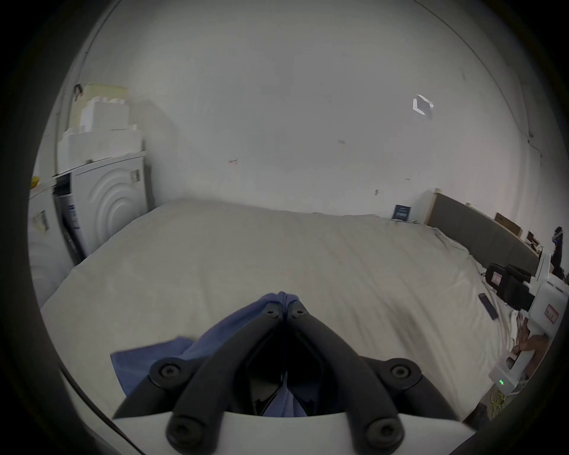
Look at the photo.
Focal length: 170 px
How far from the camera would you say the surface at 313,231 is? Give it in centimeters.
approx. 77.0 cm
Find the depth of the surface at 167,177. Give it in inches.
approx. 36.1 in
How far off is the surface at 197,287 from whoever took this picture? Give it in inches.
approx. 14.9 in
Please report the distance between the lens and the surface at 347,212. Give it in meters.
approx. 1.108 m
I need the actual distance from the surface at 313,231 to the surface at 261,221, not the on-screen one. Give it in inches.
approx. 10.0 in
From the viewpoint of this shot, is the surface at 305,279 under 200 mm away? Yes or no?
no
